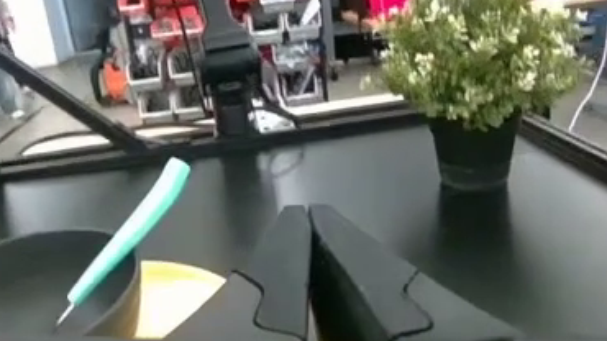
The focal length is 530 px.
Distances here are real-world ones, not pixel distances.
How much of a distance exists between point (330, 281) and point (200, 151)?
64.5 centimetres

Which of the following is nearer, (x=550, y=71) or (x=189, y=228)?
(x=550, y=71)

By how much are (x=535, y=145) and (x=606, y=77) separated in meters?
3.388

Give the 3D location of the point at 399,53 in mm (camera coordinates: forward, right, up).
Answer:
(504, 89, 111)

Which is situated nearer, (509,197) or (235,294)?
(235,294)

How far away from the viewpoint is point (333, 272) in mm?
82

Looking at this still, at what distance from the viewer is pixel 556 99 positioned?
1.495 ft

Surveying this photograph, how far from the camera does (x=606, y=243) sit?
43.9 centimetres

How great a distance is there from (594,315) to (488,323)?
13.80 inches

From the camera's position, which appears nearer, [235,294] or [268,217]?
[235,294]

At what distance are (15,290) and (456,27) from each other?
1.278ft

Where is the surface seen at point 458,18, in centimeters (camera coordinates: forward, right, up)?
(44.7, 12.7, 12.6)

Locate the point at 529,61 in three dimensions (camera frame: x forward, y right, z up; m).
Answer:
(0.435, 0.178, 0.087)

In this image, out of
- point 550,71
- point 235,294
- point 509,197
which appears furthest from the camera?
point 509,197

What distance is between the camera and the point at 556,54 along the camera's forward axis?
0.447m

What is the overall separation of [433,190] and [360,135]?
18.7 cm

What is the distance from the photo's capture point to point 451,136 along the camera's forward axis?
508mm

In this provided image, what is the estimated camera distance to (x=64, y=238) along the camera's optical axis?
359 mm

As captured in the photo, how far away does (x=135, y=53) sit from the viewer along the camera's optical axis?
2.213m

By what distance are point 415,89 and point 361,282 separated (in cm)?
41.9

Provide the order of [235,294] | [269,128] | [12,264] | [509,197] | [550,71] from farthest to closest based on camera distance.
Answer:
[269,128], [509,197], [550,71], [12,264], [235,294]

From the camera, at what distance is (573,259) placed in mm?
423

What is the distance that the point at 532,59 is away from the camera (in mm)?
434
